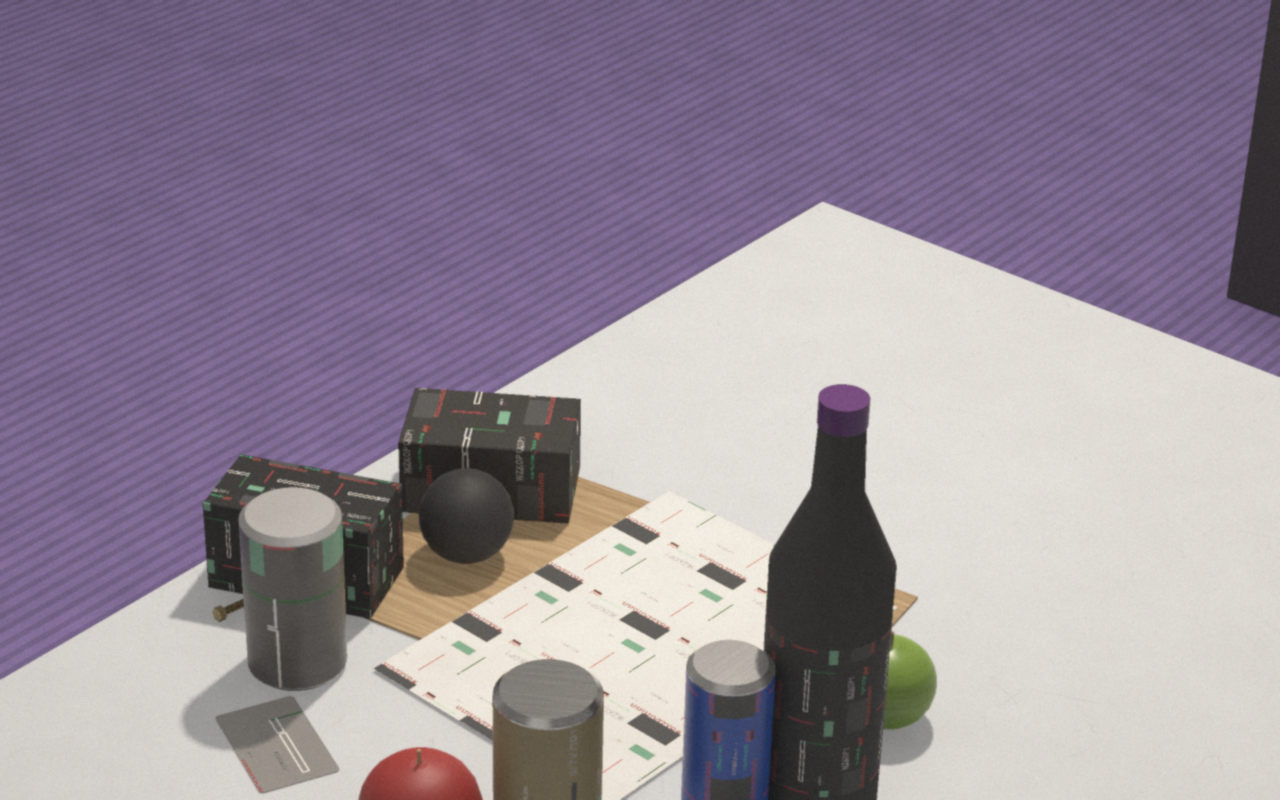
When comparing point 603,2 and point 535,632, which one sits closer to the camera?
point 535,632

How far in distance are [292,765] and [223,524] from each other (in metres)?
0.204

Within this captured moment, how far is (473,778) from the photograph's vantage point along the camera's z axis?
1701mm

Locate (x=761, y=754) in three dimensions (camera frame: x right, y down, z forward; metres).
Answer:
(0.073, 0.212, 1.686)

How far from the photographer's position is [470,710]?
72.42 inches

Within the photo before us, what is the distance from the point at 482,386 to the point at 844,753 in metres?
1.909

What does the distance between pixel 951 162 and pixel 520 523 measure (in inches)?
87.41

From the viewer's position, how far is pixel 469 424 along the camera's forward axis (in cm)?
202.4

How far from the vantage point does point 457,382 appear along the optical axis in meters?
3.574

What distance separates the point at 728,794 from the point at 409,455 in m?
0.432

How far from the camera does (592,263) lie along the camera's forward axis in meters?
3.849

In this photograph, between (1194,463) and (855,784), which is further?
(1194,463)

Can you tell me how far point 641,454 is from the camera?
2113 mm

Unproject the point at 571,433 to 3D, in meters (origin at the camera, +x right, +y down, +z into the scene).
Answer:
(-0.049, 0.024, 2.017)

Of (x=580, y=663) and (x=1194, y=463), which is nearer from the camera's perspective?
(x=580, y=663)

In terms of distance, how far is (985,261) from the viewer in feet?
12.726

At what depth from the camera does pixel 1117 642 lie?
1.924 meters
